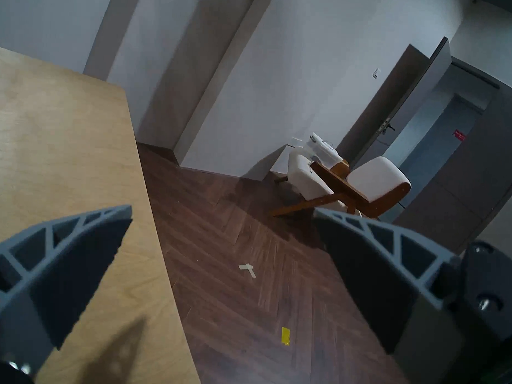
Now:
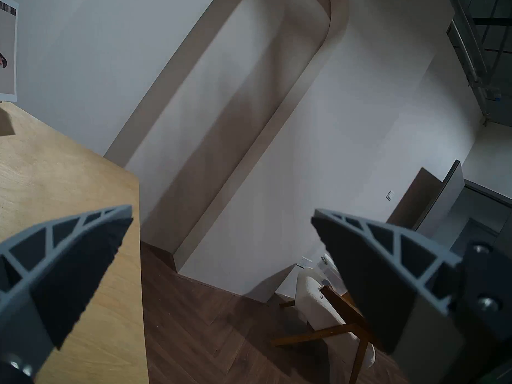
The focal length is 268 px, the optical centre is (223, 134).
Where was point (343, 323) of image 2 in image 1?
[331, 193]
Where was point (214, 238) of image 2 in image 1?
[209, 130]
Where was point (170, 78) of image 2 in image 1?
out of view
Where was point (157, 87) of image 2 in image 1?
out of view
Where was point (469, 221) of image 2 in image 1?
[454, 97]
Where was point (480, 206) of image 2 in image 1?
[465, 83]
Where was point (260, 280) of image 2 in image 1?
[255, 161]
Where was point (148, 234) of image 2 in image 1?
[145, 135]
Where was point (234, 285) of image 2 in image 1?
[232, 169]
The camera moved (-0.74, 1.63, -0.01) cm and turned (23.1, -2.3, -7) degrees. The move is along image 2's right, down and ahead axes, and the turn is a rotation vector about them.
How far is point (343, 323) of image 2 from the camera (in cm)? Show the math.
Match in image 1: (331, 193)
Lens distortion: too large to triangulate
Depth by eye ≈ 148.5 cm
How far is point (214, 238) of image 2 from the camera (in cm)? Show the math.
Match in image 1: (209, 130)
Lens distortion: small
Corrected for the turn = (209, 130) rotated by (-23.1, 2.3, 7) degrees = (213, 242)
Disparity in y = 242 - 238 = 4 px, too small to triangulate
Depth by eye ≈ 171.0 cm
